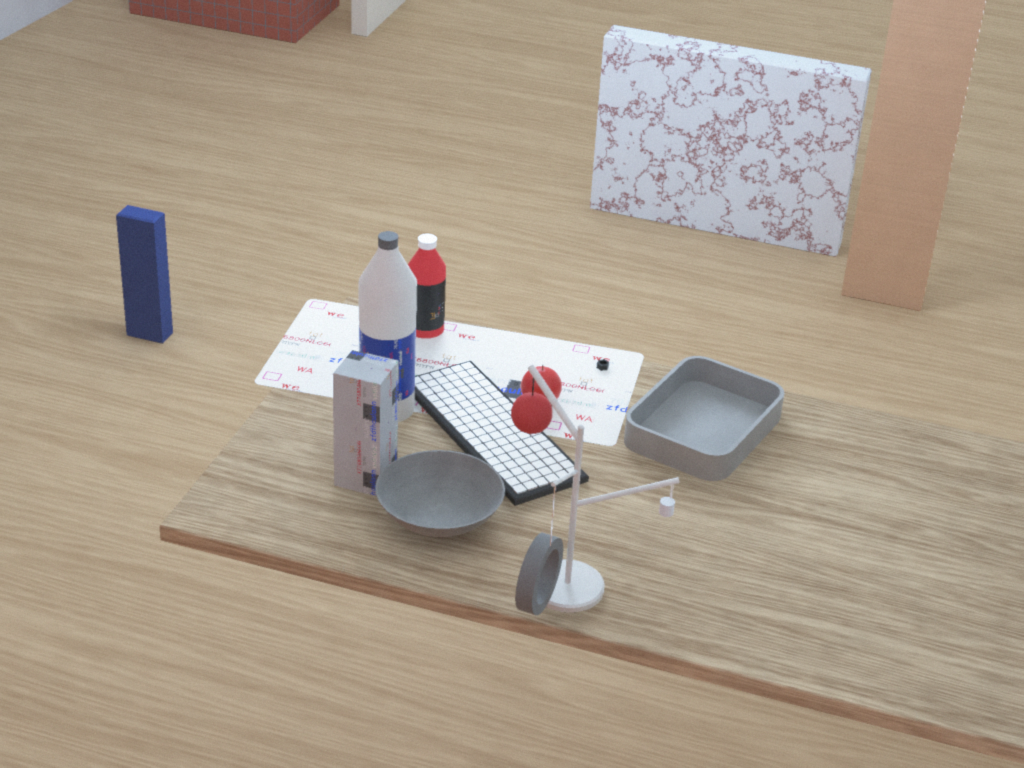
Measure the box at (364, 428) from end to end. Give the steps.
Actual size ≈ 21.2 cm
Endpoints: (364, 492), (366, 353)
Size in pixels = √((366 - 364)² + (492 - 353)²) = 139 px
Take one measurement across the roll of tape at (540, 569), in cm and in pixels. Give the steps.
Actual size ≈ 9.7 cm
Endpoints: (526, 612), (549, 542)
Size in pixels = √((549 - 526)² + (612 - 542)²) = 74 px
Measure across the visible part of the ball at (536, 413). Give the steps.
Actual size ≈ 5.5 cm
Endpoints: (511, 413), (552, 413)
Size in pixels = 552 - 511 = 41 px
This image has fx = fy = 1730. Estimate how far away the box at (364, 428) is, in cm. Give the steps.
Depth = focal length × actual size / size in pixels = 1730 × 21.2 / 139 = 263.9 cm
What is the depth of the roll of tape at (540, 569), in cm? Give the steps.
Depth = focal length × actual size / size in pixels = 1730 × 9.7 / 74 = 226.8 cm
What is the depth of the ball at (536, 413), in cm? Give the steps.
Depth = focal length × actual size / size in pixels = 1730 × 5.5 / 41 = 232.1 cm
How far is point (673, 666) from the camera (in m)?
2.305
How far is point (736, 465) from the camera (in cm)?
265.4
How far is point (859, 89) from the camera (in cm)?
450.1
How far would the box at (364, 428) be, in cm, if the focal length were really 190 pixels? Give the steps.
Depth = focal length × actual size / size in pixels = 190 × 21.2 / 139 = 29.0 cm
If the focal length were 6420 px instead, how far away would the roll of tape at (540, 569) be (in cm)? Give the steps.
Depth = focal length × actual size / size in pixels = 6420 × 9.7 / 74 = 841.5 cm
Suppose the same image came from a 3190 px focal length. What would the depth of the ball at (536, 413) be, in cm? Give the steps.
Depth = focal length × actual size / size in pixels = 3190 × 5.5 / 41 = 427.9 cm
